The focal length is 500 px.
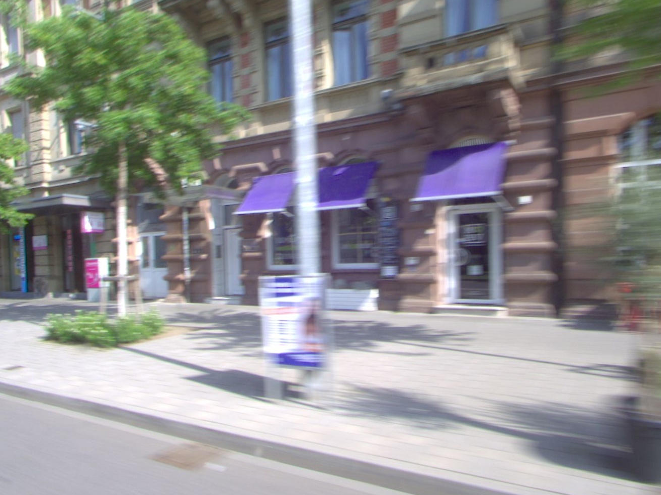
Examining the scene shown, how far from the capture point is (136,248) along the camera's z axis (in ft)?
55.1

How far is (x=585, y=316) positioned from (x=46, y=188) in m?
19.1

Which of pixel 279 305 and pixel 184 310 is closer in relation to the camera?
pixel 279 305

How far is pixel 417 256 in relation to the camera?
1137cm

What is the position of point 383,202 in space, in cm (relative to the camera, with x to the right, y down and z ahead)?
(127, -103, 1197)

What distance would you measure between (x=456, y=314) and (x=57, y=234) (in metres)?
16.2

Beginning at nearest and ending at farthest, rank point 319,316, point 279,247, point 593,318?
point 319,316
point 593,318
point 279,247

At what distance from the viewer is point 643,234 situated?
3.09m

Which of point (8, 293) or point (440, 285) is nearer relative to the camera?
point (440, 285)

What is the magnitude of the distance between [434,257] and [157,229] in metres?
9.57

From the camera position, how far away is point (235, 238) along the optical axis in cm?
1574

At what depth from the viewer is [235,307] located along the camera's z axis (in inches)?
528

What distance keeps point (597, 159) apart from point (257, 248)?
8.65 metres

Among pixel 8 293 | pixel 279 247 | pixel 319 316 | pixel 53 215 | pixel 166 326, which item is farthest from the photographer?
pixel 8 293

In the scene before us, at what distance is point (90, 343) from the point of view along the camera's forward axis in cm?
880

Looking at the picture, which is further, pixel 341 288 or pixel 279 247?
pixel 279 247

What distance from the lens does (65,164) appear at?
19.1 metres

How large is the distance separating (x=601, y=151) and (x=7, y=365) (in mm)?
10711

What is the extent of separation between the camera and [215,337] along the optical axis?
29.4 ft

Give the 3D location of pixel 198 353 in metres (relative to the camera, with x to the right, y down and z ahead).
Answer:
(-2.04, 1.58, 7.60)

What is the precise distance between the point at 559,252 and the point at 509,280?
1083 millimetres

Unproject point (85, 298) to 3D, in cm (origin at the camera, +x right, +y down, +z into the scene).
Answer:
(-882, 177, 1780)

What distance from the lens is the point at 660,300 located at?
10.1ft
